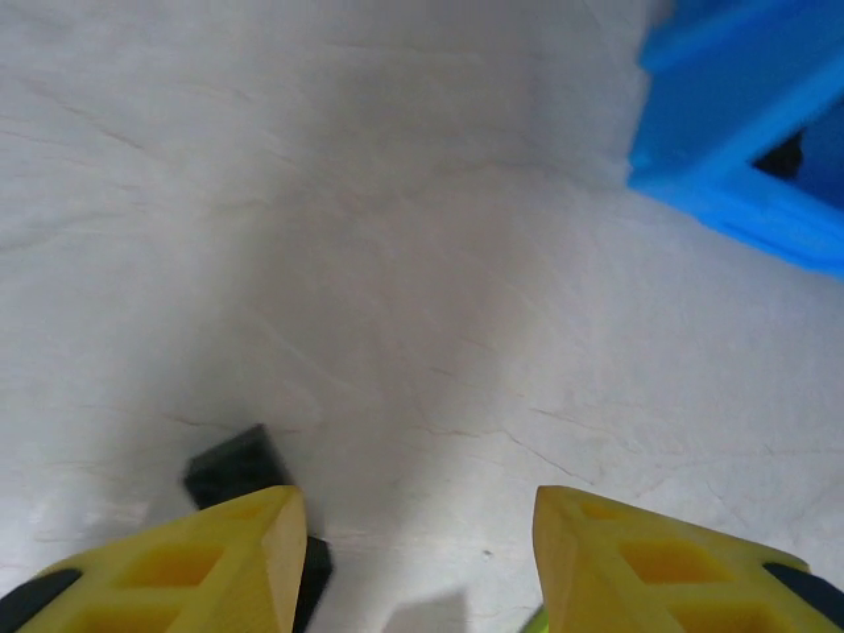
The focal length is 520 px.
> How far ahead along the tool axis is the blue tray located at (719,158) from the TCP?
Roughly 10.8 cm.
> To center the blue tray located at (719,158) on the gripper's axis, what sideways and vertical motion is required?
It's 10.1 cm right and 4.5 cm up.
